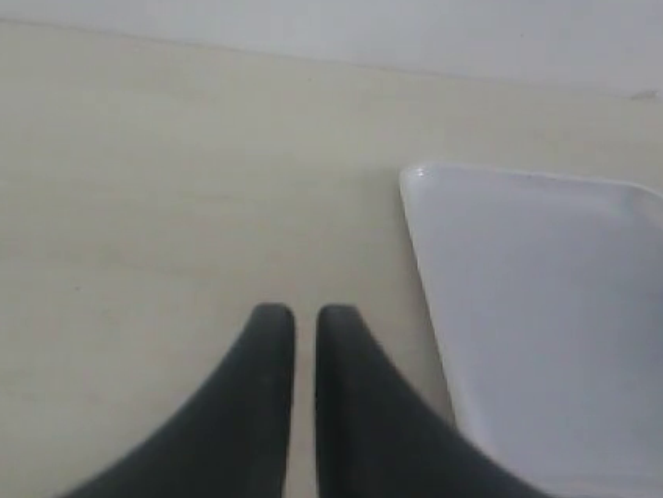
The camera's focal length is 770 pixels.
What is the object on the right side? A white tray
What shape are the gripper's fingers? Tapered, narrowing toward the tips
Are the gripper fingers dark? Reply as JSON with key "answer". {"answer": "yes"}
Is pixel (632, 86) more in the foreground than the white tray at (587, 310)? No
